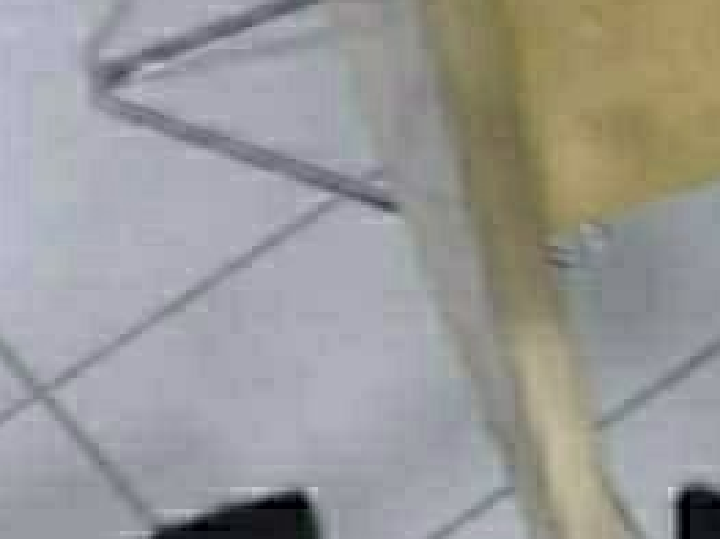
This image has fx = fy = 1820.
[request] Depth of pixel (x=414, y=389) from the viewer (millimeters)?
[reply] approximately 1086 mm
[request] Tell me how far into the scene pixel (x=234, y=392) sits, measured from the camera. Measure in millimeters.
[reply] approximately 1048 mm
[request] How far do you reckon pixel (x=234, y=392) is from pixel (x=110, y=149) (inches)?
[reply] approximately 6.5 in
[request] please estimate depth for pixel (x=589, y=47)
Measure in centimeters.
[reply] approximately 70.4 cm
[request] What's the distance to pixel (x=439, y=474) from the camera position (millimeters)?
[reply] approximately 1119 mm
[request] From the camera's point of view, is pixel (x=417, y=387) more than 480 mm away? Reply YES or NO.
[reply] YES
